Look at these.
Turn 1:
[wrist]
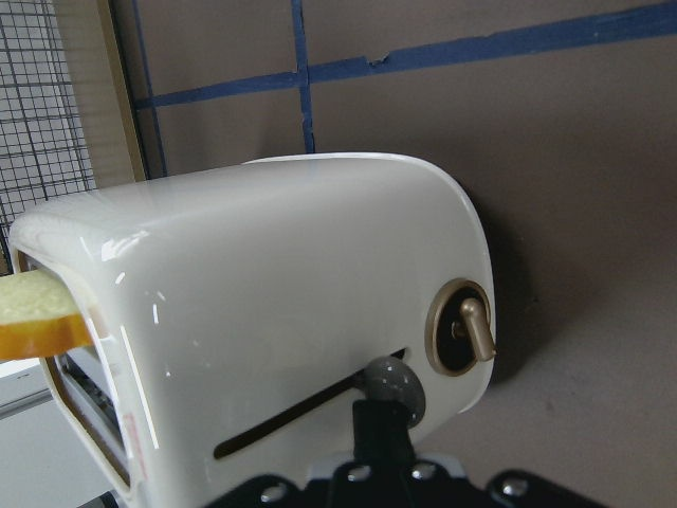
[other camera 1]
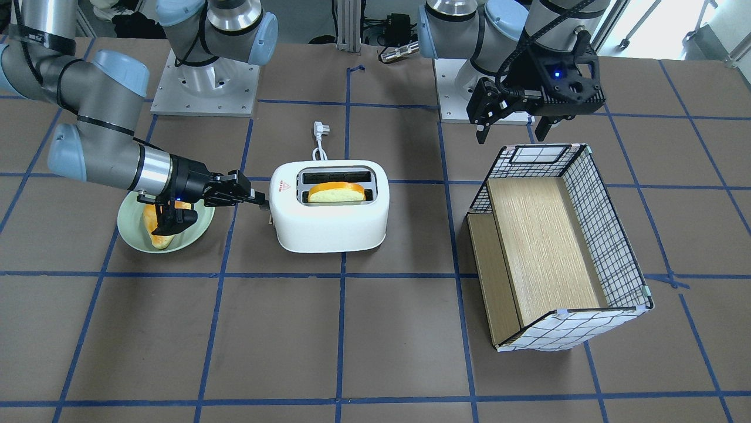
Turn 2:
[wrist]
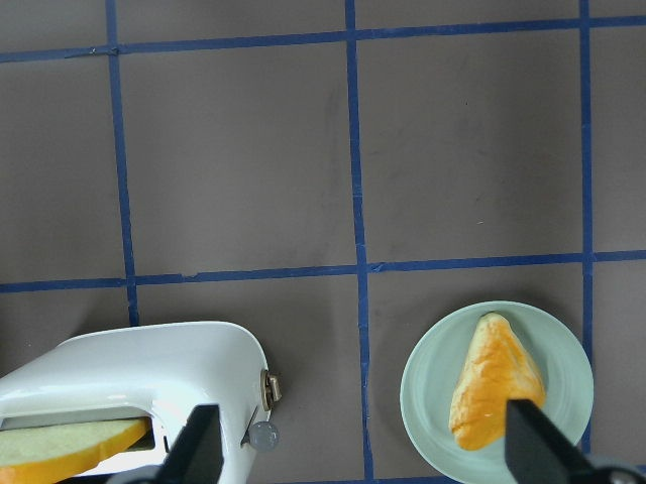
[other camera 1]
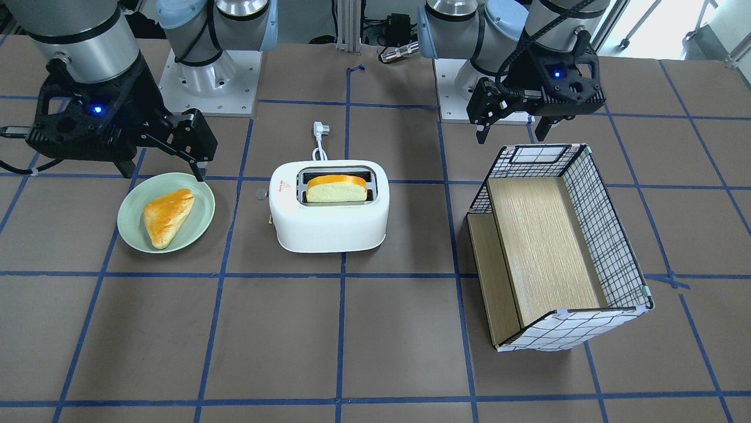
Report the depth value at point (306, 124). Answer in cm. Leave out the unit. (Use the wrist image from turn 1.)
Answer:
30.8
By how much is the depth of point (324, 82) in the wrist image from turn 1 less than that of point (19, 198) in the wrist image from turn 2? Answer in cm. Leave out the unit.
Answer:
20.4
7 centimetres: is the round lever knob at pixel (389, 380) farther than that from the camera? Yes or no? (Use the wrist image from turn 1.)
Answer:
yes
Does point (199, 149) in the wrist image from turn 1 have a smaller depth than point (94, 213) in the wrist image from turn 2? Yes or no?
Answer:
yes
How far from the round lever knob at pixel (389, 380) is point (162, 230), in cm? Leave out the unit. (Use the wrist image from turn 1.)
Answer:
8.8
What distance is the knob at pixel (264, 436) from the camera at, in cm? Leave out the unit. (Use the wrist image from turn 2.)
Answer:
36.6
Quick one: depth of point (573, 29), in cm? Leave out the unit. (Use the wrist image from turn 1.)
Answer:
18.0
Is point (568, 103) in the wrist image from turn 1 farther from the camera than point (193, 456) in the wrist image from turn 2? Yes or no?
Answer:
yes
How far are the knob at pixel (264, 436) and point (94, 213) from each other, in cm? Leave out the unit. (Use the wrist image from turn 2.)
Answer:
29.7
